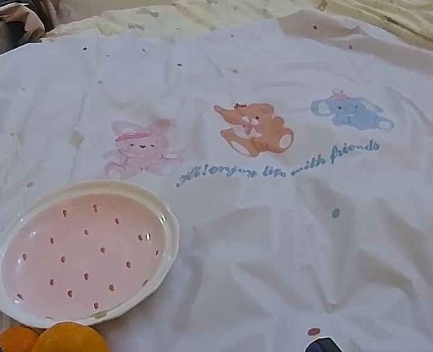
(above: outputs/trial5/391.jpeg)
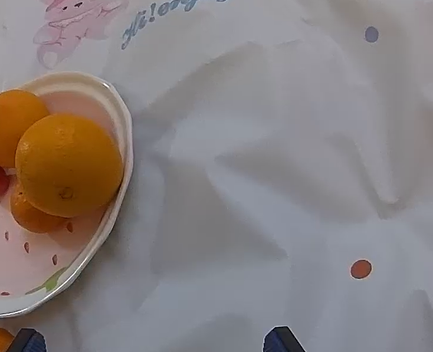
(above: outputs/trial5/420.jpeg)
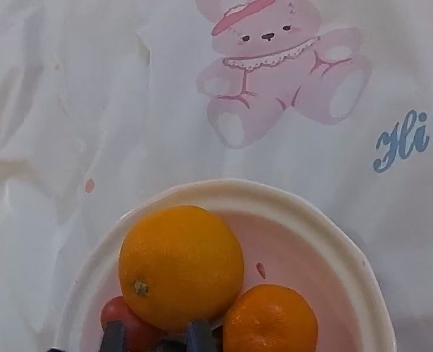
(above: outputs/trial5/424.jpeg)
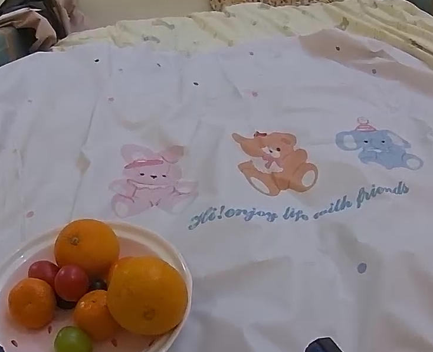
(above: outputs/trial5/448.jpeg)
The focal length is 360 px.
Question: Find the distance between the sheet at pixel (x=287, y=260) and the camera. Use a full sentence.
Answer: The sheet at pixel (x=287, y=260) appears at a camera distance of 12.7 inches.

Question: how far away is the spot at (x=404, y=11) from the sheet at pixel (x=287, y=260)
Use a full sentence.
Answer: From the sheet at pixel (x=287, y=260) to the spot at (x=404, y=11) it is 43.8 inches.

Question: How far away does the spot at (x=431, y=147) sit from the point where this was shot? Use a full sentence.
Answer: Looking through the camera, the spot at (x=431, y=147) is about 18.5 inches away.

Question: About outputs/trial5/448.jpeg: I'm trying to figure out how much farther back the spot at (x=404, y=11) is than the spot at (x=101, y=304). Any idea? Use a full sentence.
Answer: The offset in depth of the spot at (x=404, y=11) relative to the spot at (x=101, y=304) is 29.5 inches.

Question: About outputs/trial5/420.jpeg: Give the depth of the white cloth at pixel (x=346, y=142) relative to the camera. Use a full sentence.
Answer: The distance from the camera to the white cloth at pixel (x=346, y=142) is 7.2 inches.

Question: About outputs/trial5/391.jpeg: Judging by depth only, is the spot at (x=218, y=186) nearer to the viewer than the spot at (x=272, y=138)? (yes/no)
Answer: yes

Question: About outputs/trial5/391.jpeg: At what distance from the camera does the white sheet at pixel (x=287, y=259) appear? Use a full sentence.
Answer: The estimated depth of the white sheet at pixel (x=287, y=259) from the camera is 12.5 inches.

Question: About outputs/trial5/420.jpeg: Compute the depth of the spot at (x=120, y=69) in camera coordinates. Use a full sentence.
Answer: Measured from the camera, the spot at (x=120, y=69) is 10.1 inches away.

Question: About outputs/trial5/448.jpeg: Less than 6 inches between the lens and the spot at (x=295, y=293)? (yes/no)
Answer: no

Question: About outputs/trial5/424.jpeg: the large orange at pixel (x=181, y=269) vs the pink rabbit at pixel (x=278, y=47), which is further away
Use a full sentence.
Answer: Looking at the large orange at pixel (x=181, y=269) and the pink rabbit at pixel (x=278, y=47), the one further back is the pink rabbit.

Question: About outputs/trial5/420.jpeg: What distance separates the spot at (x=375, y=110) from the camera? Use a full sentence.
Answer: Judging by eye, the spot at (x=375, y=110) is 7.2 inches from the camera.

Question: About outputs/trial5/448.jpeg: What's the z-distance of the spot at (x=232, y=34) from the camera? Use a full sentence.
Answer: Relative to the camera, the spot at (x=232, y=34) sits at a depth of 40.3 inches.

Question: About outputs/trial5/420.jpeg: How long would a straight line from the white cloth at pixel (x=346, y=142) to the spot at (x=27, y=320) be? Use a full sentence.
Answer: As the crow flies, the white cloth at pixel (x=346, y=142) to the spot at (x=27, y=320) is 8.9 inches.

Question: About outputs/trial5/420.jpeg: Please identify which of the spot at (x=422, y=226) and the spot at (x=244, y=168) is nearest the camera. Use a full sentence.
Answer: Out of the spot at (x=422, y=226) and the spot at (x=244, y=168), closest to the camera is the spot at (x=422, y=226).

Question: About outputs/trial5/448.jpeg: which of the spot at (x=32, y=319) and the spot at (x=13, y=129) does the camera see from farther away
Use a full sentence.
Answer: Looking at the spot at (x=32, y=319) and the spot at (x=13, y=129), the one further back is the spot at (x=13, y=129).

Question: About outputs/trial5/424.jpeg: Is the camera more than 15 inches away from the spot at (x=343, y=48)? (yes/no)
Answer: no

